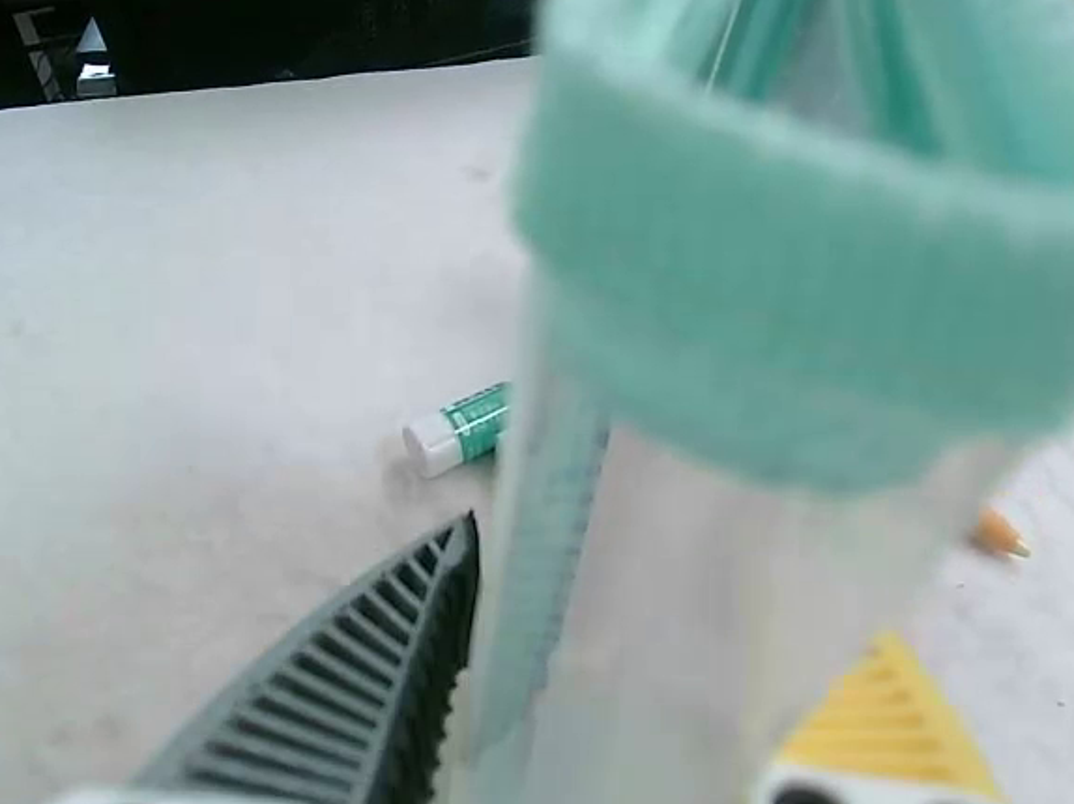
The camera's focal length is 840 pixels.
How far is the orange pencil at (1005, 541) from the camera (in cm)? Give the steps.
Physical size ≈ 1.8 cm
Opposite edges: (979, 524), (1028, 556)
Size in the image = sqrt((1028 - 979)^2 + (556 - 524)^2) = 59 px
Distance = focal length * physical size / size in the image = 840 * 1.8 / 59 = 25.6 cm
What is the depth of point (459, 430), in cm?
27.9
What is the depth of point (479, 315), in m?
0.341
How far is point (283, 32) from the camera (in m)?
0.582
